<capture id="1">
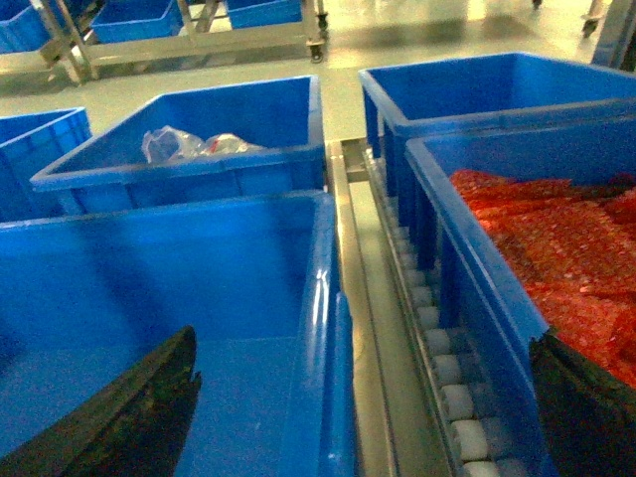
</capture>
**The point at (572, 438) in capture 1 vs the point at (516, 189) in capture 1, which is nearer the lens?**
The point at (572, 438) in capture 1

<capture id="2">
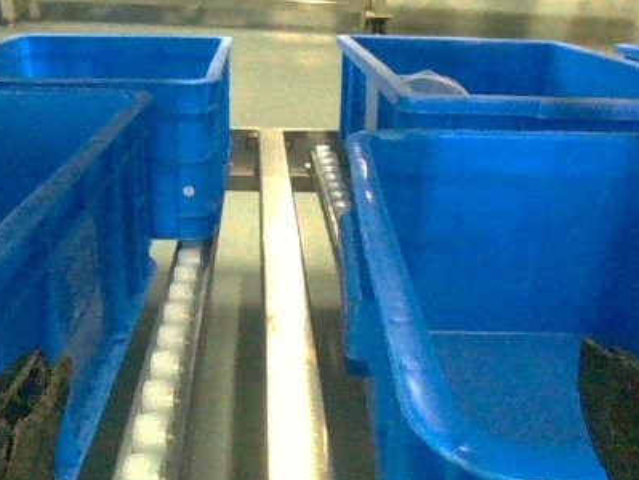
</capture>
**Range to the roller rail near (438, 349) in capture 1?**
0.376 meters

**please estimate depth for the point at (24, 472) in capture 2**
0.080 meters

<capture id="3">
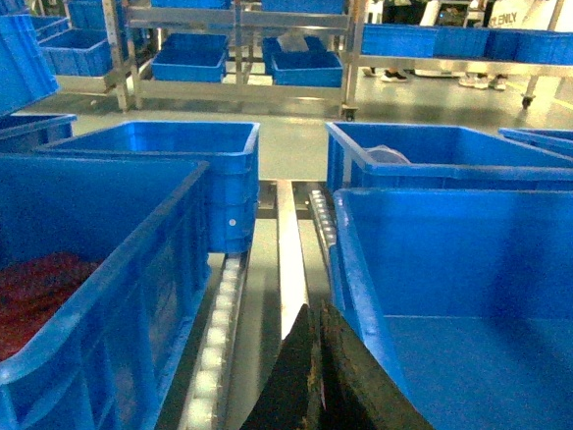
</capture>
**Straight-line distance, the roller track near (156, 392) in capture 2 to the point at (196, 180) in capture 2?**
0.248 meters

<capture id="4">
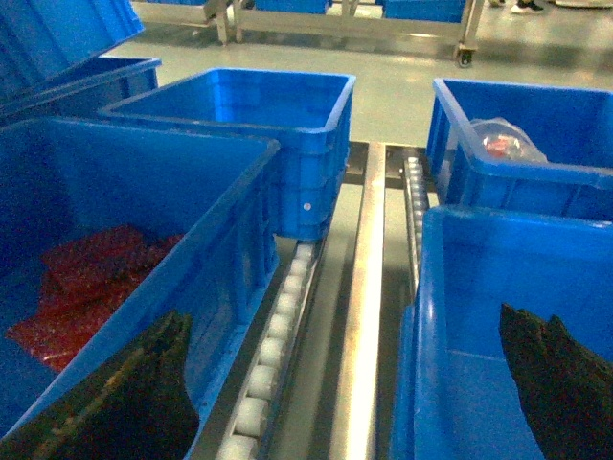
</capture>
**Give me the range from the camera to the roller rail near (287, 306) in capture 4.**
0.458 meters

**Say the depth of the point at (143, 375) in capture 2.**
0.460 meters

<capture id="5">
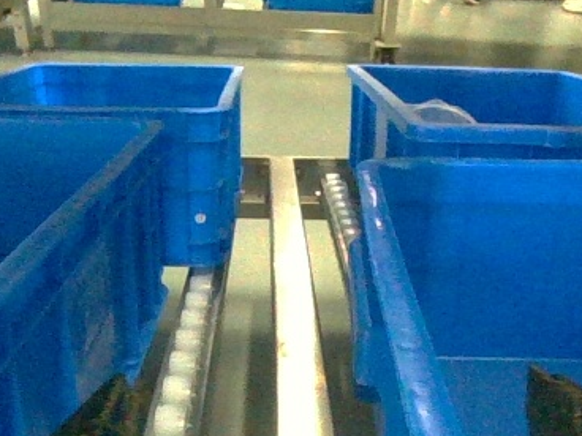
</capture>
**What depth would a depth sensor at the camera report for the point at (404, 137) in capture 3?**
0.978 meters

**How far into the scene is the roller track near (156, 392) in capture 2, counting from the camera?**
0.435 meters

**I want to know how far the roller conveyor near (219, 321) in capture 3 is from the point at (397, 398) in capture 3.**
0.433 meters

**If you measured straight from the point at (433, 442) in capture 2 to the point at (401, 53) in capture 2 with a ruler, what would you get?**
0.879 meters

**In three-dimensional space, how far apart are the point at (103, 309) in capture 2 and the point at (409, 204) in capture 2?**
0.225 meters

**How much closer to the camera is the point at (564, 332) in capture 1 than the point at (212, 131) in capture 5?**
0.325 meters

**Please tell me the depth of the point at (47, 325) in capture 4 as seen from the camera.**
0.375 meters

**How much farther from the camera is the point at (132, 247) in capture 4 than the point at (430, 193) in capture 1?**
0.130 meters

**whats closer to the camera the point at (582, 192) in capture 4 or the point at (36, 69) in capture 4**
The point at (582, 192) in capture 4

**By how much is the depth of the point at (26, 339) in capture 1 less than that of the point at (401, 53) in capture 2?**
0.540 meters

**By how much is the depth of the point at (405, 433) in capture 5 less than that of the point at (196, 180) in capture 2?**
0.427 meters

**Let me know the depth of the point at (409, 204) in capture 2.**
0.462 meters

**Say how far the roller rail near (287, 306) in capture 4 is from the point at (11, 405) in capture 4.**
0.269 meters

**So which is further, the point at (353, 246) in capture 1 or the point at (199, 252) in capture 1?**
The point at (353, 246) in capture 1

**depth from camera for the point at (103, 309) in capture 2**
0.434 meters

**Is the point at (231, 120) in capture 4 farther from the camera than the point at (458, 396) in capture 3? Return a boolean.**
True

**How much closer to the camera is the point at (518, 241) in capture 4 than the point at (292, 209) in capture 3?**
0.492 meters

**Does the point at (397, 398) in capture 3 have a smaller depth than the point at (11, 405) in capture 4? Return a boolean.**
True

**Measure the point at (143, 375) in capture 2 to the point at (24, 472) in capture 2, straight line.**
0.397 meters

